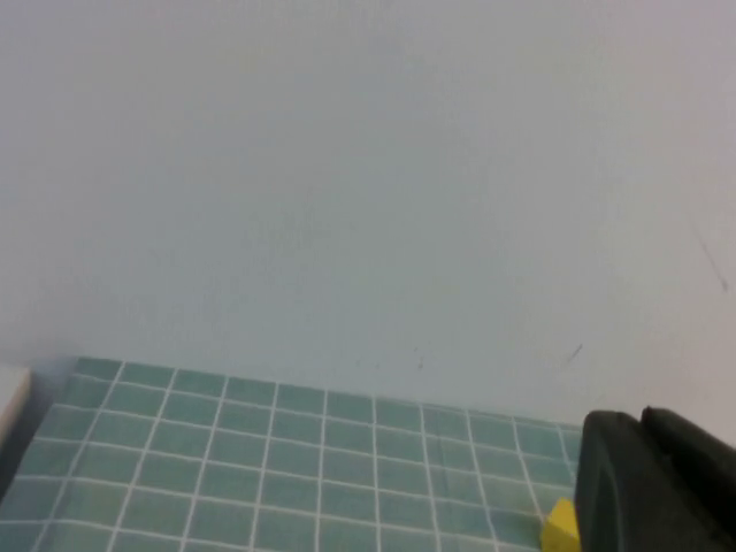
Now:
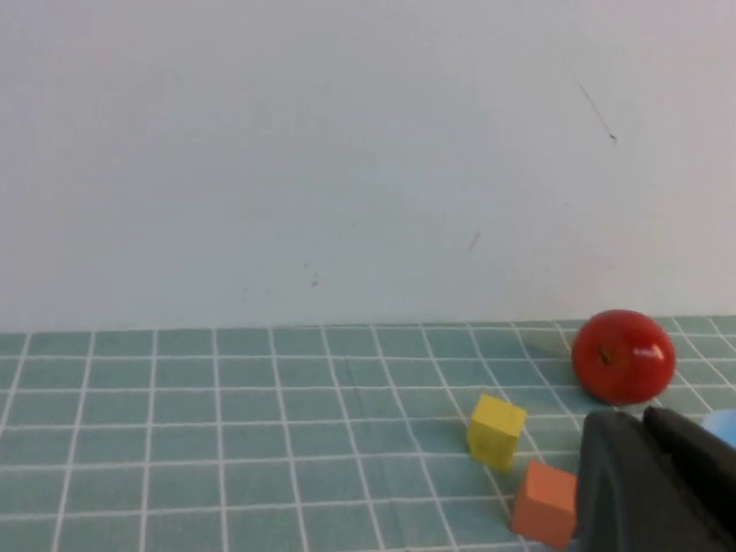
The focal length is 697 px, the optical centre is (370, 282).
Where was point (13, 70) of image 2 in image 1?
[207, 162]
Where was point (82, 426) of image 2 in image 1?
[208, 460]
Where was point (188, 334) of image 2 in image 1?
[303, 391]
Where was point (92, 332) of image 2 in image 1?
[226, 377]
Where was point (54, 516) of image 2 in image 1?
[179, 539]
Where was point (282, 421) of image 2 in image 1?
[374, 487]
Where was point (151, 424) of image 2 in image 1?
[264, 470]
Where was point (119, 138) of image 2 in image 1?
[278, 224]
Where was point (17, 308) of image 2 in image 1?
[171, 348]
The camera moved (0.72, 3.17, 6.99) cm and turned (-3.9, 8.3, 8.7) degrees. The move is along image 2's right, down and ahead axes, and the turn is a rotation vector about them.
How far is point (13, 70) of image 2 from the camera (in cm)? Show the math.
In image 1: (207, 162)
Lens distortion: small
With the camera's turn undone = (207, 162) rotated by (3.9, -8.3, -8.7) degrees = (72, 141)
Disparity in y = 141 − 70 = 71 px
Pixels from centre = 141 − 282 = -141 px
Depth = (focal length × move down − pixels from centre × move ahead) / disparity = (697 × 3.17 − (-141) × 6.99) / 71 = (2209.49 − (-985.59)) / 71 = 3195.08 / 71 = 45.0 cm
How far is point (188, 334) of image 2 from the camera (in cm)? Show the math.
In image 1: (303, 391)
Lens distortion: small
With the camera's turn undone = (303, 391) rotated by (3.9, -8.3, -8.7) degrees = (214, 362)
Disparity in y = 362 − 334 = 28 px
Pixels from centre = 362 − 282 = 80 px
Depth = (focal length × move down − pixels from centre × move ahead) / disparity = (697 × 3.17 − 80 × 6.99) / 28 = (2209.49 − 559.2) / 28 = 1650.29 / 28 = 58.9 cm
